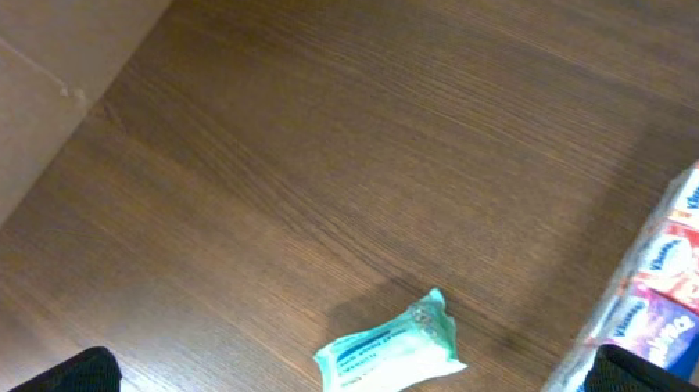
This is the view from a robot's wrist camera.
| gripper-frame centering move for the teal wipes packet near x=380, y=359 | 0.3 in right; 6.9 in down |
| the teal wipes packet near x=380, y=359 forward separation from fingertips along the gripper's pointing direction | 7.3 in |
